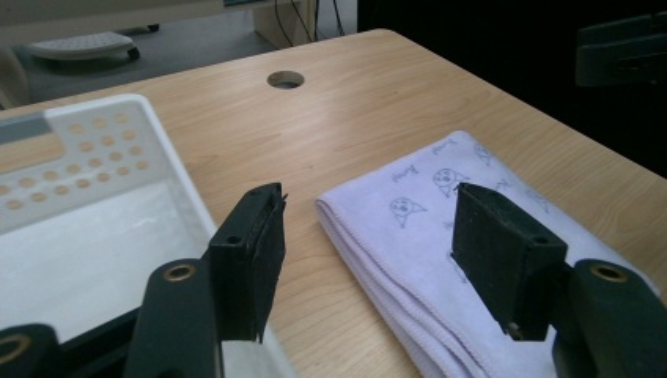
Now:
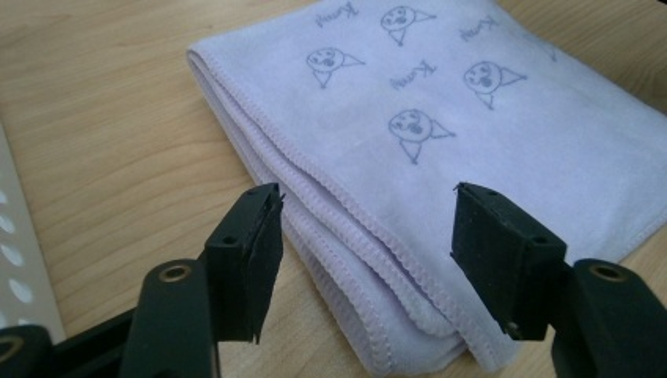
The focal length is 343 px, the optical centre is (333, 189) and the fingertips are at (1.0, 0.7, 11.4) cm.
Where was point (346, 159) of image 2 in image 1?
[426, 279]
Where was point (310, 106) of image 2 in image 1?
[397, 240]
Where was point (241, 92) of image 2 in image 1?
[356, 230]
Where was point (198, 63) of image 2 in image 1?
[325, 208]
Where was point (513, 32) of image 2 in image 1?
[520, 191]
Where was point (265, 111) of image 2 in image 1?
[371, 244]
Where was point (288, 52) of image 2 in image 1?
[378, 201]
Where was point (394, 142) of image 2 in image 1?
[451, 268]
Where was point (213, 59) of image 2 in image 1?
[335, 206]
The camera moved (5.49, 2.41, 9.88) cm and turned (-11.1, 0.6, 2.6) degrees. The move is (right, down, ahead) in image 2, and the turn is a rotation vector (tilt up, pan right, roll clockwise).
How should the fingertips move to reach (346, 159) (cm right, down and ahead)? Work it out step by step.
Same point in image 1: (426, 279)
Lens distortion: small
Corrected for the turn = (426, 279) rotated by (11.1, -0.6, -2.6) degrees = (422, 206)
Parallax in x = 422 - 346 = 76 px
Pixels from centre = 422 - 333 = 89 px
Depth = (focal length * move right - pixels from centre * move ahead) / parallax = (343 * 5.49 - 89 * 9.88) / 76 = (1883.07 - 879.32) / 76 = 1003.75 / 76 = 13.2 cm
Right of the camera = (x - centre x) * depth / focal length = (346 - 333) * 13.2 / 343 = 0.5 cm
Down from the camera = (y - centre y) * depth / focal length = (159 - 189) * 13.2 / 343 = -1.2 cm
Offset = (right, down, depth) - fingertips = (0.5, -1.2, 13.2) - (1.0, 0.7, 11.4) = (-0.5, -1.9, 1.8) cm
Would the fingertips close on that exact spot? no
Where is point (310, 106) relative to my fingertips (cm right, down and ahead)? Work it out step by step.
Same point in image 1: (397, 240)
Lens distortion: small
Corrected for the turn = (397, 240) rotated by (11.1, -0.6, -2.6) degrees = (393, 170)
Parallax in x = 393 - 310 = 83 px
Pixels from centre = 393 - 333 = 60 px
Depth = (focal length * move right - pixels from centre * move ahead) / parallax = (343 * 5.49 - 60 * 9.88) / 83 = (1883.07 - 592.8) / 83 = 1290.27 / 83 = 15.5 cm
Right of the camera = (x - centre x) * depth / focal length = (310 - 333) * 15.5 / 343 = -1.0 cm
Down from the camera = (y - centre y) * depth / focal length = (106 - 189) * 15.5 / 343 = -3.8 cm
Offset = (right, down, depth) - fingertips = (-1.0, -3.8, 15.5) - (1.0, 0.7, 11.4) = (-2.0, -4.5, 4.1) cm
Would the fingertips close on that exact spot? no
